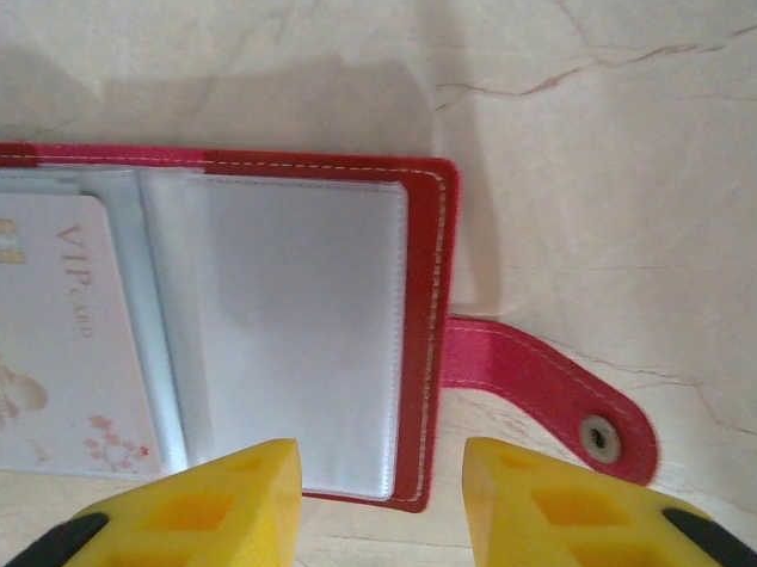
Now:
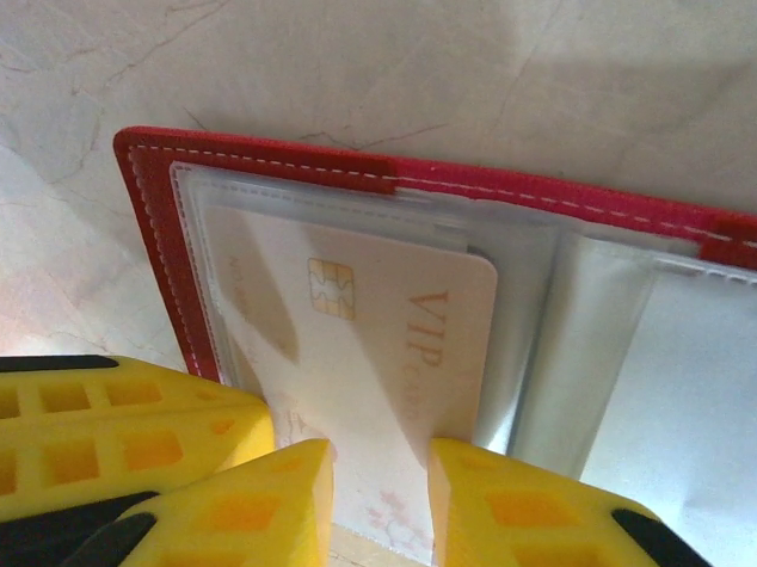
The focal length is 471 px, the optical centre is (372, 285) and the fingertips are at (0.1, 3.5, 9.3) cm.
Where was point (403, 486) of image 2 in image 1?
[103, 403]
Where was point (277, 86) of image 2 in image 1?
out of view
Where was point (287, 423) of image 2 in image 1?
out of view
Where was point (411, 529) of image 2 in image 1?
[123, 445]
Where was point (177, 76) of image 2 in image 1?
out of view
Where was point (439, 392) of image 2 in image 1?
[99, 303]
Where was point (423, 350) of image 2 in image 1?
[77, 273]
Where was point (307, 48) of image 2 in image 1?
out of view
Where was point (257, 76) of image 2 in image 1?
out of view
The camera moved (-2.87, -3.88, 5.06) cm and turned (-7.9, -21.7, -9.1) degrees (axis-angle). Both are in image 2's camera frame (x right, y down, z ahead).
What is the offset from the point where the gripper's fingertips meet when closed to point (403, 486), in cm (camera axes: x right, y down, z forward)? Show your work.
Match in image 1: (103, 403)
Lens distortion: small
Without the rotation = (103, 403) rotated by (7.9, 21.7, 9.1) degrees = (300, 301)
Parallax in y = 301 − 486 = -185 px
Pixels from centre = 301 − 285 = 16 px
Depth = (focal length × move down − pixels from centre × move ahead) / parallax = (471 × (-3.88) − 16 × 5.06) / (-185) = (-1827.48 − 80.96) / (-185) = -1908.44 / (-185) = 10.3 cm
Right of the camera = (x − centre x) × depth / focal length = (403 − 372) × 10.3 / 471 = 0.7 cm
Down from the camera = (y − centre y) × depth / focal length = (486 − 285) × 10.3 / 471 = 4.4 cm
Offset = (right, down, depth) − fingertips = (0.7, 4.4, 10.3) − (0.1, 3.5, 9.3) = (0.6, 0.9, 1.0) cm
Between the fingers? maybe
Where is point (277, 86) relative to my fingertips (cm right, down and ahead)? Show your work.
Match in image 1: out of view, so can't triangulate
Depth ≈ 8.0 cm
Right of the camera = (x − centre x) × depth / focal length = (277 − 372) × 8.0 / 471 = -1.6 cm
Down from the camera = (y − centre y) × depth / focal length = (86 − 285) × 8.0 / 471 = -3.4 cm
Offset = (right, down, depth) − fingertips = (-1.6, -3.4, 8.0) − (0.1, 3.5, 9.3) = (-1.7, -6.9, -1.3) cm
Between the fingers? no
